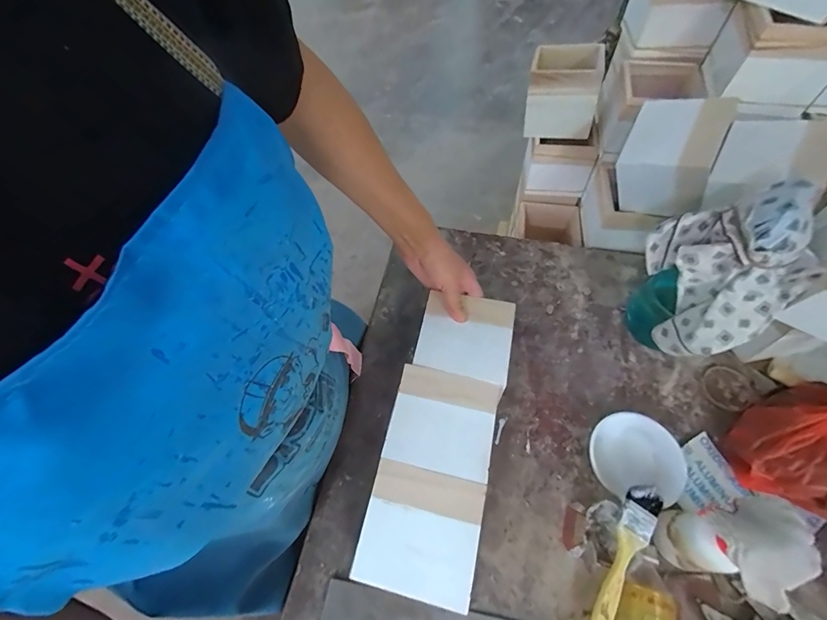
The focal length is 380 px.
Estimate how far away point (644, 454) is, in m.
0.490
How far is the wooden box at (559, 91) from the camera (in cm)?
72.4
